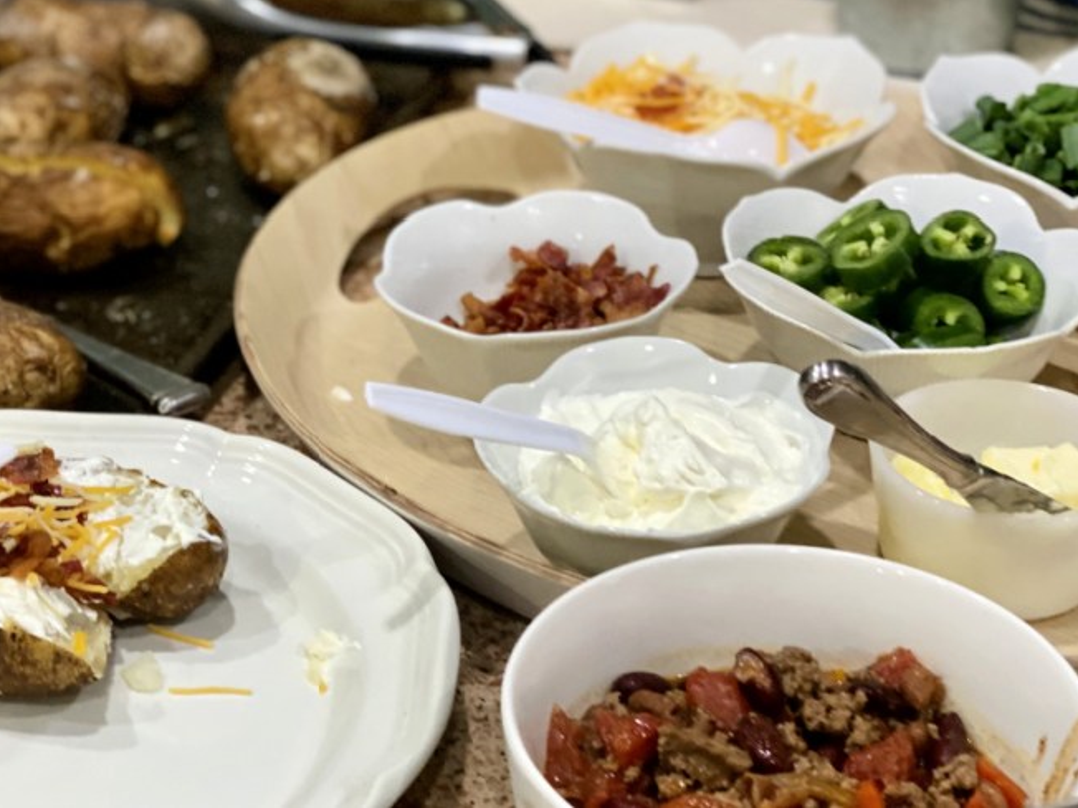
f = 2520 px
In camera coordinates, the point at (1035, 491) has a depth of 70.8 centimeters.
Straight-line distance, the shredded cheddar cheese at (710, 104) to the point at (594, 222): 9.7 centimeters.
The point at (147, 544) is at a depth of 72.6 centimeters.
Comparing how far the flower-shaped white bowl at (700, 167) and the loaded baked potato at (0, 565) are from the camera, the nearer is the loaded baked potato.
The direct distance between the bowl of jalapeños at (921, 276) and the white plastic utensil at (639, 133) works out to 12.2 centimeters.
The depth of the shredded cheddar cheese at (710, 104) is 93.9 centimeters.
The distance from the camera to the bowl of jalapeños at (921, 276) is 82.2 centimeters.
